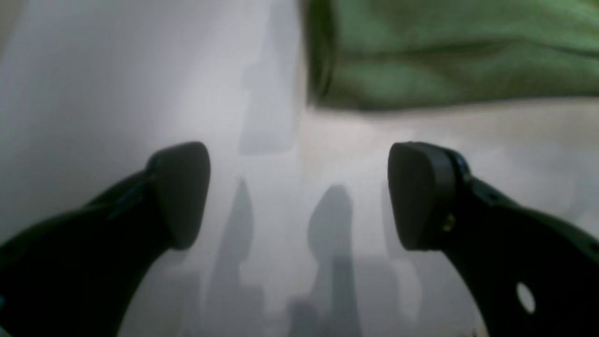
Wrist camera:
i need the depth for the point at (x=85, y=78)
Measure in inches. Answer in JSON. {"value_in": 6.0}
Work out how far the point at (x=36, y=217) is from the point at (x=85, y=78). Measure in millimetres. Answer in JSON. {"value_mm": 87}
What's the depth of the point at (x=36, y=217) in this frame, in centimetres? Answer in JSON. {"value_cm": 14.7}
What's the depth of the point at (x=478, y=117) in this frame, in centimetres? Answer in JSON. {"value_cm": 17.0}
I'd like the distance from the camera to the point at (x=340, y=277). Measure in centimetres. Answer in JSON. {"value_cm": 15.8}
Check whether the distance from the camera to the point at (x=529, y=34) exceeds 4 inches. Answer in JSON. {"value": true}
